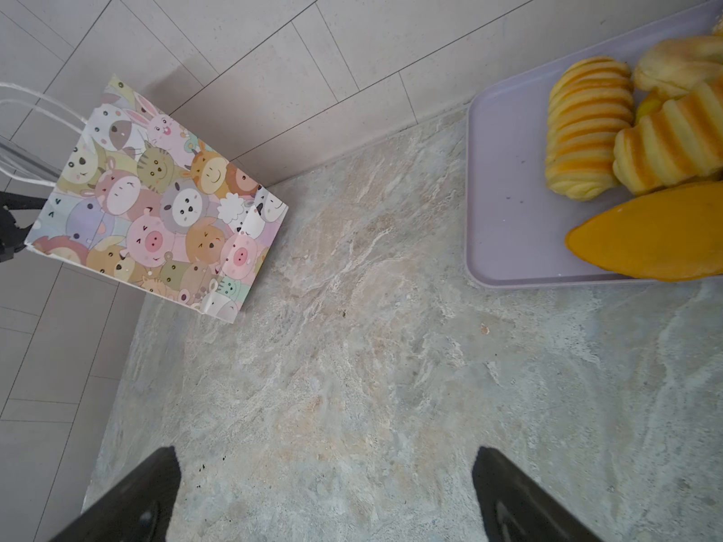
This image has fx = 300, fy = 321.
pixel [309, 158] further from lens than pixel [300, 500]

yes

pixel [326, 372] further from lens than pixel [335, 464]

yes

pixel [46, 86] further from lens than pixel [56, 450]

no

Distance, pixel [300, 500] to pixel [181, 41]?

about 23.3 inches

Where along the depth axis is pixel [181, 41], counting from the camera?

about 16.4 inches

